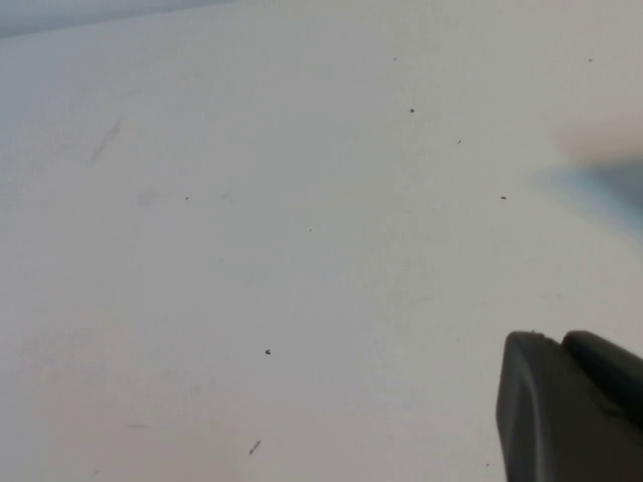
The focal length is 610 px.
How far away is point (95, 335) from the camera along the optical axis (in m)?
0.322

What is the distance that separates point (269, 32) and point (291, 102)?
0.471 ft

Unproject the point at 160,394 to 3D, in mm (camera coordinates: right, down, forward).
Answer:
(-74, 66, 289)

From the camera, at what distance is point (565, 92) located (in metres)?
0.443

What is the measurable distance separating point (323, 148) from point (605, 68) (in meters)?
0.223

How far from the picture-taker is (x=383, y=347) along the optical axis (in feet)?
0.956

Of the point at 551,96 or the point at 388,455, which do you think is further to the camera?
the point at 551,96

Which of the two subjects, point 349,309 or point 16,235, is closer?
point 349,309

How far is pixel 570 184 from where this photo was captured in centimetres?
36.3

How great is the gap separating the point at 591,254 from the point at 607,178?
0.232 ft

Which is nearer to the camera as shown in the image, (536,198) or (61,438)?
(61,438)

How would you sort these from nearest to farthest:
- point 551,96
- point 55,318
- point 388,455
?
1. point 388,455
2. point 55,318
3. point 551,96

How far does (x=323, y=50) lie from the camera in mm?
545

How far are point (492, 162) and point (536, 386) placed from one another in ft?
1.055

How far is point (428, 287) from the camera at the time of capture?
1.039 feet

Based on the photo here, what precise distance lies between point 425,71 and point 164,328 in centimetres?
30.3

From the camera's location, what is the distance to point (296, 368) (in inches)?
11.39

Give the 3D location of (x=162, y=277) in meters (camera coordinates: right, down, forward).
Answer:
(-0.089, 0.013, 0.349)

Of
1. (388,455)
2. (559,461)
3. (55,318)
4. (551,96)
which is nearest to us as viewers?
(559,461)

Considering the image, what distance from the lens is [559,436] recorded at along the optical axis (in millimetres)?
74

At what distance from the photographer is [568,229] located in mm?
333

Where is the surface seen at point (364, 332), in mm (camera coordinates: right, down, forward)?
(23, 39, 300)

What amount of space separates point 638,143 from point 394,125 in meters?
0.157
